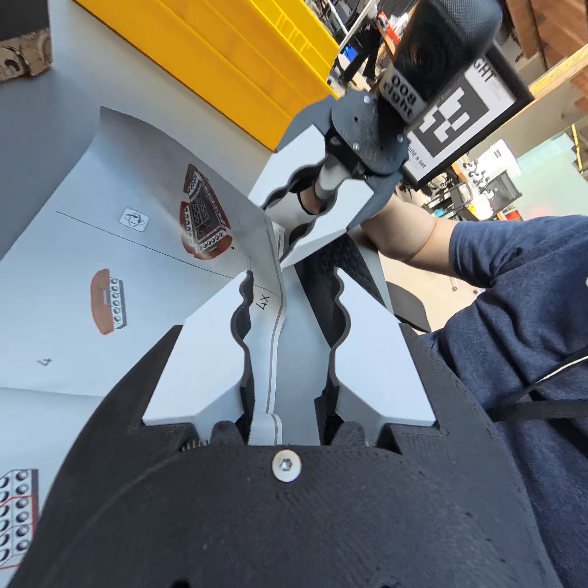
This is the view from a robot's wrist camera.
**Is the point at column 308, row 351 at less than 0.1 m from the camera?**
No

**Let me know the depth of the open instruction booklet at pixel column 95, row 254. Reply in plain English.**
The open instruction booklet at pixel column 95, row 254 has a depth from the camera of 0.157 m.

**farther from camera: the point at column 527, row 12 or the yellow bin at pixel column 222, row 47? Reply in plain English.**
Ranking the point at column 527, row 12 and the yellow bin at pixel column 222, row 47 by depth, the farther comes out as the point at column 527, row 12.

**From the camera, how far is the point at column 236, row 288? Reply in plain English.**
The camera depth at the point at column 236, row 288 is 0.114 m.

**What's farther from the viewpoint: the point at column 275, row 252 or the point at column 145, row 499? Reply in plain English.**
Ranking the point at column 275, row 252 and the point at column 145, row 499 by depth, the farther comes out as the point at column 275, row 252.

